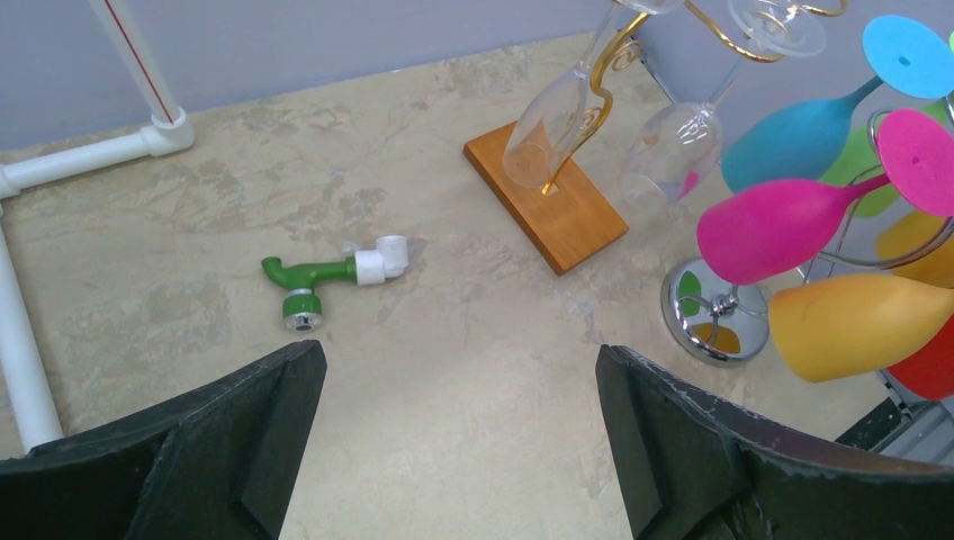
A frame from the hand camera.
Query: Estimate the left/right move needed to align the gripper with the yellow goblet at pixel <856, 321>. (in mm)
Result: 286 millimeters to the right or so.
Query: how far forward along the gripper's axis is the green tap fitting at pixel <366, 269> relative to the finger tips
(in mm)
Result: 265 millimeters or so.
Query: The yellow goblet at pixel <856, 321>: still ahead of the fingertips after they advance 190 millimeters in the direction they face?
Result: no
Query: Find the left/right offset of the green tap fitting at pixel <366, 269> relative to the tips of the gripper. (in mm)
Result: My estimate is 117 millimeters to the left.
